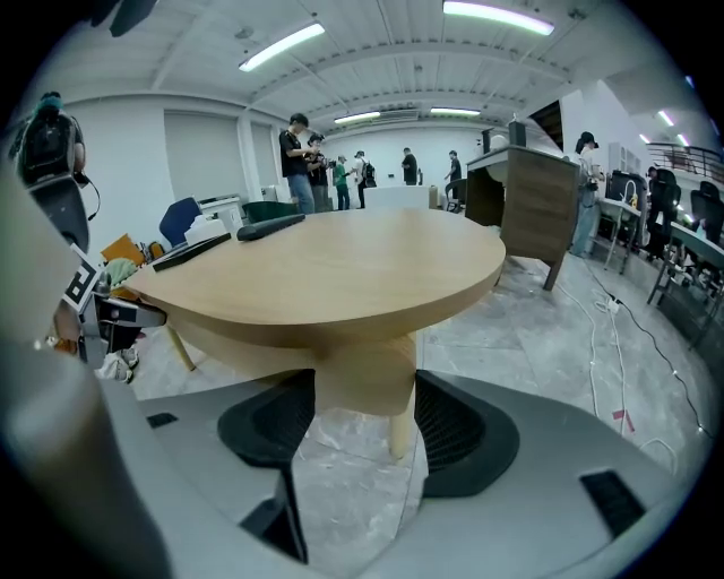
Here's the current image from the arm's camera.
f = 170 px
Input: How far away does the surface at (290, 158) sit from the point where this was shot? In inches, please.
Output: ~73.7 inches
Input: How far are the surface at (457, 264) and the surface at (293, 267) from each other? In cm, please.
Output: ~11.4 centimetres
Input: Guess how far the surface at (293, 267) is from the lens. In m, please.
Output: ~0.121 metres
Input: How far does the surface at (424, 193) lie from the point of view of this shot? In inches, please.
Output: ~64.7 inches
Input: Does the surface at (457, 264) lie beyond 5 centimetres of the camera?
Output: yes
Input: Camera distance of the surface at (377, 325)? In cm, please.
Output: ~6.8 centimetres
